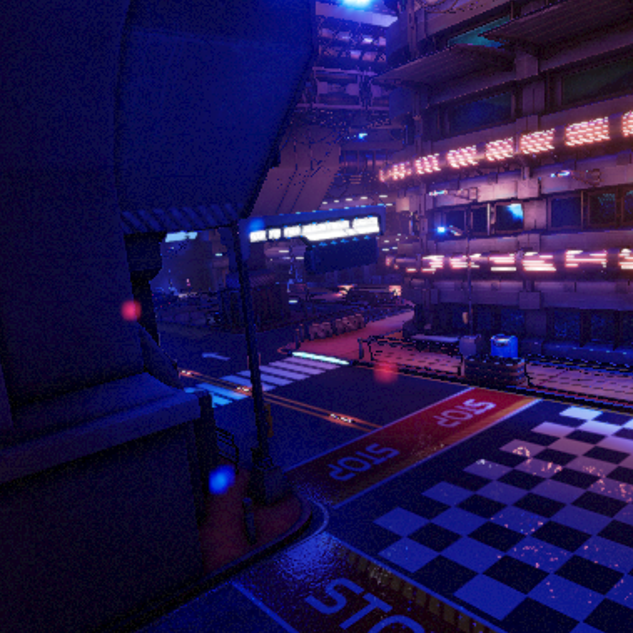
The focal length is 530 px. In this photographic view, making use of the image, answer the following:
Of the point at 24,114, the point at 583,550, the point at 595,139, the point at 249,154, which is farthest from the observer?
the point at 595,139

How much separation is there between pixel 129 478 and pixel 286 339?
25300 mm

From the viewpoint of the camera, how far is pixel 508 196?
2474 cm

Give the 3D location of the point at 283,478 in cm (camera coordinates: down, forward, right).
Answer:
(430, 1398, -96)

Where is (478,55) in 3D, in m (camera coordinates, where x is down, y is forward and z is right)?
(-10.24, 22.70, 6.16)

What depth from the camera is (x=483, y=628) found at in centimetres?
951

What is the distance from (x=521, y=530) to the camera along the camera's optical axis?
12.4 m

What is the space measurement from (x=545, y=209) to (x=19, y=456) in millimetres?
22537

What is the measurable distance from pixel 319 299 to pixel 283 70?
37958mm

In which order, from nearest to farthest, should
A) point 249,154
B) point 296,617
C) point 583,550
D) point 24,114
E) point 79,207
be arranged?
point 24,114 → point 79,207 → point 296,617 → point 583,550 → point 249,154

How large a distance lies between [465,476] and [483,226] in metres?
14.8

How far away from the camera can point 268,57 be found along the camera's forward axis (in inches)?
453

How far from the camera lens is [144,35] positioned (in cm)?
946

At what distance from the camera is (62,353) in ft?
29.3

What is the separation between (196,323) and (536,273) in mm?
27454

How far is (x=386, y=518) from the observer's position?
13.1 metres

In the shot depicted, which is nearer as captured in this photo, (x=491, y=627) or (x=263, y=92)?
(x=491, y=627)

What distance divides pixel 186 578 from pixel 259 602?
1574mm

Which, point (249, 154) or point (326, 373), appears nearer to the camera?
point (249, 154)

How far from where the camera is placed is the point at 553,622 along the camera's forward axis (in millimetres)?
9649

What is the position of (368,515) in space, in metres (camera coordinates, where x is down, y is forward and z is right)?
(4.90, 13.26, 1.18)

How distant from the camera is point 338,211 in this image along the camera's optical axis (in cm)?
1502

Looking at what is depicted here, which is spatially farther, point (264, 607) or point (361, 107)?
point (361, 107)
